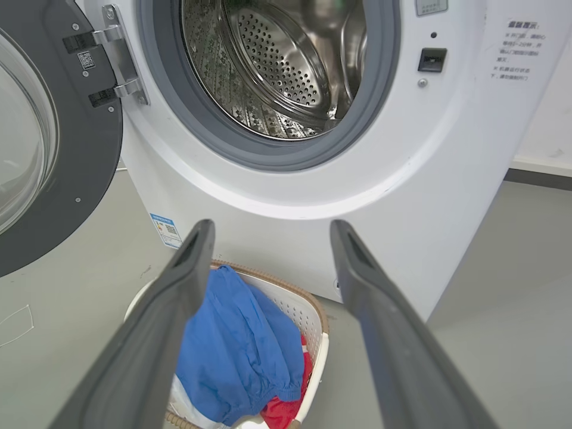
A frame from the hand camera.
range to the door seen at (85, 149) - 42 centimeters.
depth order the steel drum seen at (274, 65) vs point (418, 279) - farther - The steel drum seen at (274, 65).
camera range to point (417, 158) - 36 centimeters.
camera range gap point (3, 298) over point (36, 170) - 31 centimeters.
